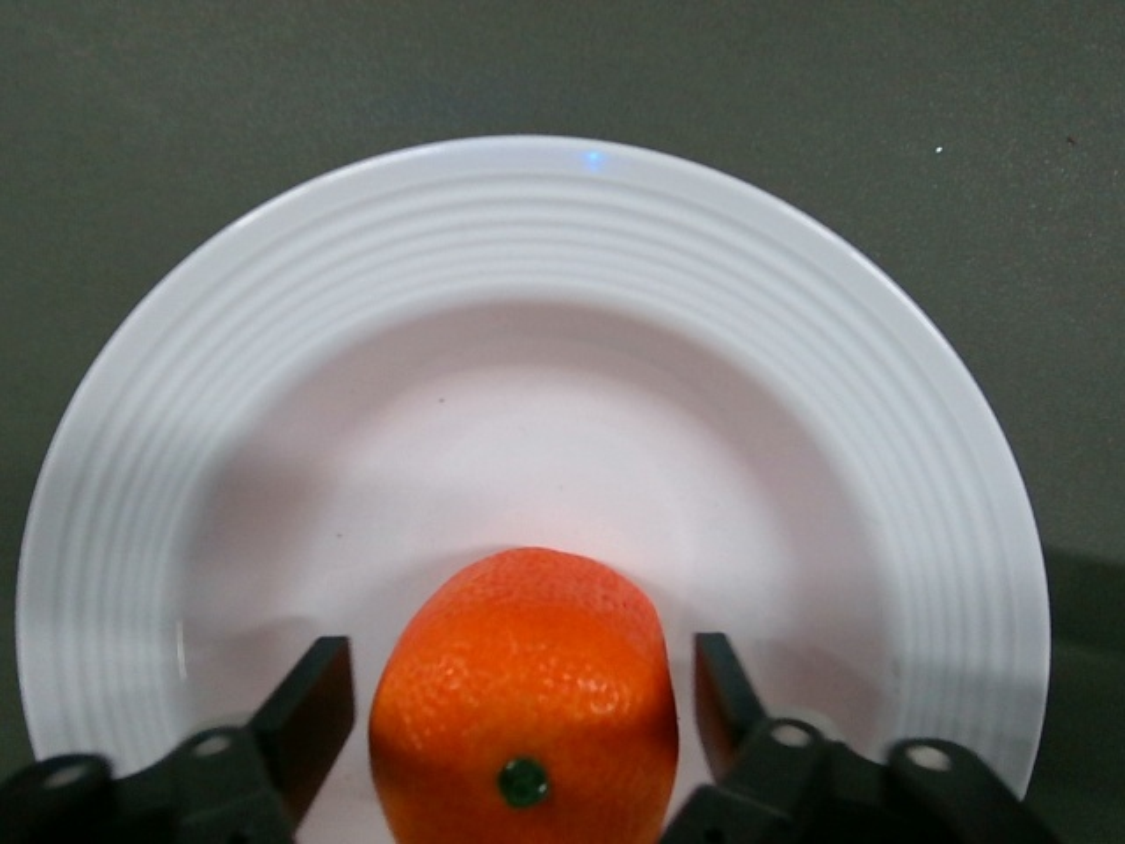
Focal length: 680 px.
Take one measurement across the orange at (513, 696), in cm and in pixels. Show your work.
Physical span ~ 5.8 cm
Edge pixels: (375, 696), (672, 696)
Span in the image = 672 - 375 = 297 px
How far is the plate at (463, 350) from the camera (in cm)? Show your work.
Physical span ~ 20.1 cm
Edge pixels: (56, 435), (1025, 497)
Span in the image = sqrt((1025 - 56)**2 + (497 - 435)**2) = 971 px
Depth = focal length * physical span / span in the image = 680 * 20.1 / 971 = 14.1 cm
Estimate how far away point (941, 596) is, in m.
0.14
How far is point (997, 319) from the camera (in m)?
0.17
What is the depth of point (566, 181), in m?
0.14
